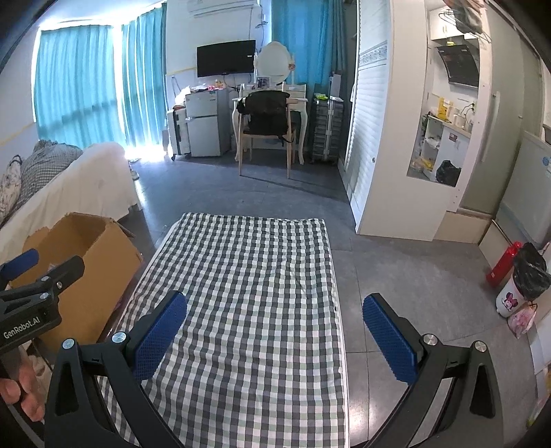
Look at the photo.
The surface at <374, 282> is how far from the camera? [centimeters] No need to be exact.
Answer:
Depth: 100 centimeters.
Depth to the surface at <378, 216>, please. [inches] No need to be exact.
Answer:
Roughly 47 inches.
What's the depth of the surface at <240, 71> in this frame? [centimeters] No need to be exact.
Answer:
The depth is 193 centimeters.
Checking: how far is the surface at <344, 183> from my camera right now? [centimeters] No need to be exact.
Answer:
Maybe 180 centimeters.
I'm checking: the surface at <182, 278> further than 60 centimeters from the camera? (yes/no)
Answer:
No
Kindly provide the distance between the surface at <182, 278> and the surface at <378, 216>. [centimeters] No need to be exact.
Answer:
Looks like 116 centimeters.
